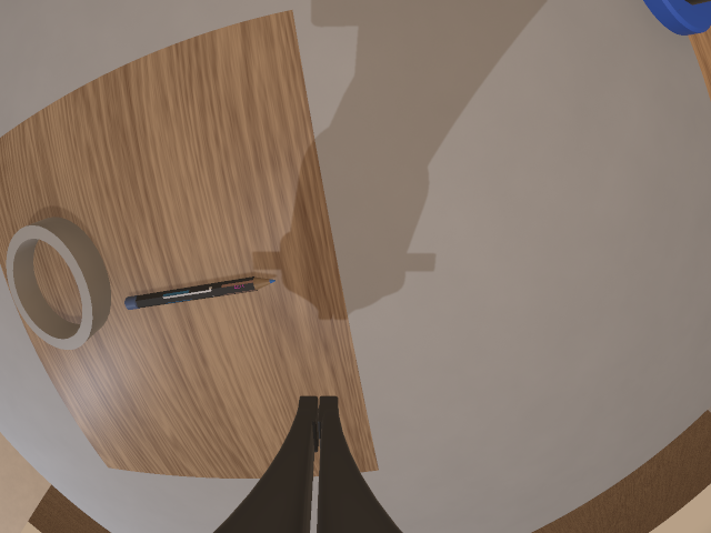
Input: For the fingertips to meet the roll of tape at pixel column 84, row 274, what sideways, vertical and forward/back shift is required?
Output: left by 152 mm, up by 49 mm, forward by 52 mm
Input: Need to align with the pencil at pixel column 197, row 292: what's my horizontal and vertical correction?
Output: left by 76 mm, up by 32 mm
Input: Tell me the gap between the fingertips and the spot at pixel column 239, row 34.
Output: approximately 198 mm
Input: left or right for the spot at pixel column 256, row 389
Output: left
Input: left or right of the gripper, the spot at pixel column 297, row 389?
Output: left
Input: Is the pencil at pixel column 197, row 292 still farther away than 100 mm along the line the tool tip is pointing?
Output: no
